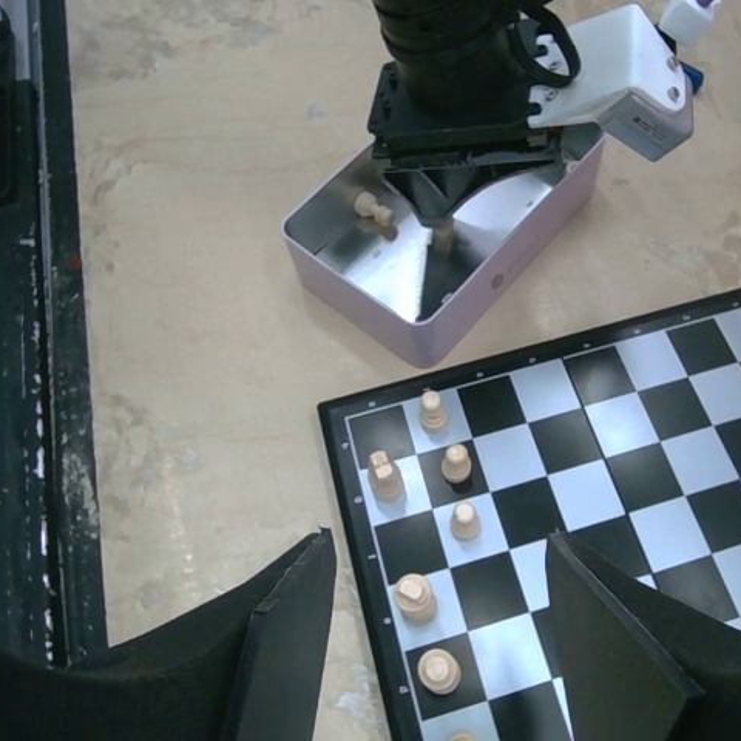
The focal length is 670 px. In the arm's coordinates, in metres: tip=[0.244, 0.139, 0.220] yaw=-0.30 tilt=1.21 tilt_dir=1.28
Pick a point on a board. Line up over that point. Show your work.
Board: pixel (659, 433)
Where the gripper would land: (453, 640)
Offset right in the picture ≈ 0.114 m
Offset up in the picture ≈ 0.105 m
Picture right, in the arm's axes = (cos(yaw), sin(yaw)) = (cos(-0.30), sin(-0.30)) = (0.955, -0.296)
Picture up, in the arm's axes = (-sin(yaw), cos(yaw)) = (0.296, 0.955)
Move = offset right × picture right + offset up × picture up = 0.114 × (0.955, -0.296) + 0.105 × (0.296, 0.955) = (0.140, 0.067) m
New position = tip + move = (0.244, 0.139) + (0.140, 0.067) = (0.384, 0.206) m
Distance to move = √(0.140² + 0.067²) = 0.155 m
Already lined up (within 0.02 m)? 0.155 ≥ 0.02, so no
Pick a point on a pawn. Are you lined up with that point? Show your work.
Pawn: pixel (456, 466)
Where the gripper would land: (453, 640)
Offset right in the picture ≈ 0.003 m
Offset up in the picture ≈ 0.082 m
Picture right, in the arm's axes = (cos(yaw), sin(yaw)) = (cos(-0.30), sin(-0.30)) = (0.955, -0.296)
Picture up, in the arm's axes = (-sin(yaw), cos(yaw)) = (0.296, 0.955)
Move = offset right × picture right + offset up × picture up = 0.003 × (0.955, -0.296) + 0.082 × (0.296, 0.955) = (0.027, 0.077) m
New position = tip + move = (0.244, 0.139) + (0.027, 0.077) = (0.271, 0.216) m
Distance to move = √(0.027² + 0.077²) = 0.082 m
Lined up (within 0.02 m)? 0.082 ≥ 0.02, so no
